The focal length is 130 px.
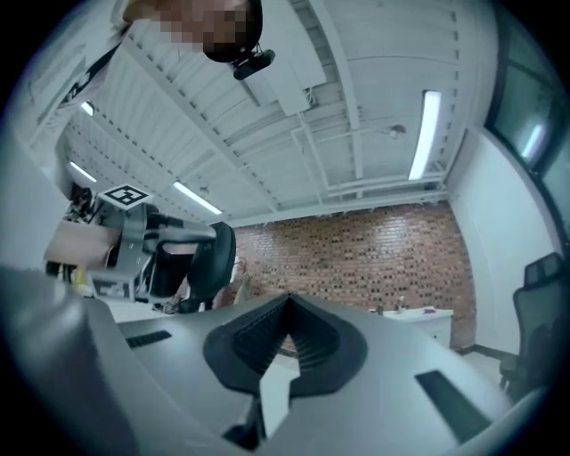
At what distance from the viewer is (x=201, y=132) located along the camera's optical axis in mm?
1439

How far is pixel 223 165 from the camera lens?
2.171m

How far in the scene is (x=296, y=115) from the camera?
4.510 ft

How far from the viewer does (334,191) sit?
2.202 metres

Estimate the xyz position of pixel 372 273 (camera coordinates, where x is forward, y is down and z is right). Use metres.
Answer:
(1.689, 0.642, 1.210)

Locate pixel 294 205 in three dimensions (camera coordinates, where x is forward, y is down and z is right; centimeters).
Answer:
(302.6, -54.1, 14.3)

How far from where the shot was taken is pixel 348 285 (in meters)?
1.770

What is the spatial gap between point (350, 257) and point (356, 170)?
133.2 cm

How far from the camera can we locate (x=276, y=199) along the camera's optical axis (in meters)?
3.003

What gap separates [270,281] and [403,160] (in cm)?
305.3

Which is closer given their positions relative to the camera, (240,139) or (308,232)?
(240,139)

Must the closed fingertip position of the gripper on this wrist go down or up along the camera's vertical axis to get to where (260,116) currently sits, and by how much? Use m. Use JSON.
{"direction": "up", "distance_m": 1.498}

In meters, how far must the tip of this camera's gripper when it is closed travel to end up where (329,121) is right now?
1.990

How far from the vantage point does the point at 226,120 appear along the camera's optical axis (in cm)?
144.7

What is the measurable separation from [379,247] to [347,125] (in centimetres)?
177.7

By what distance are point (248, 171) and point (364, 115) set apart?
198.5 cm

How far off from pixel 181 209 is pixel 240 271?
3293 mm

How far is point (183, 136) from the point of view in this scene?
1.591m

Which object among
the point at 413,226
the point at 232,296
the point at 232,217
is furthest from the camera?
the point at 232,217

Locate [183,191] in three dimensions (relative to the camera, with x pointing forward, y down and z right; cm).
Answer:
(224.6, -76.3, -210.7)

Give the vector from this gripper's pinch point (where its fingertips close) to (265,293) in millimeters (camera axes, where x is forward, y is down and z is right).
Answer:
(2156, 1104, -391)

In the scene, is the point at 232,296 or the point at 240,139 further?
the point at 232,296

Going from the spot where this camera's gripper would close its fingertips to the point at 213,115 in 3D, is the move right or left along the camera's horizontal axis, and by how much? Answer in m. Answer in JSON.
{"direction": "left", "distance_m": 1.007}

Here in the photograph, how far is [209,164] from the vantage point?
2148mm

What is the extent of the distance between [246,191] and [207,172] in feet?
2.924

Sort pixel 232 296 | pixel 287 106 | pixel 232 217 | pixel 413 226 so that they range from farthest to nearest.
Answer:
pixel 232 217
pixel 232 296
pixel 413 226
pixel 287 106

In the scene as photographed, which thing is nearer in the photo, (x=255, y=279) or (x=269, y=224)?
(x=255, y=279)
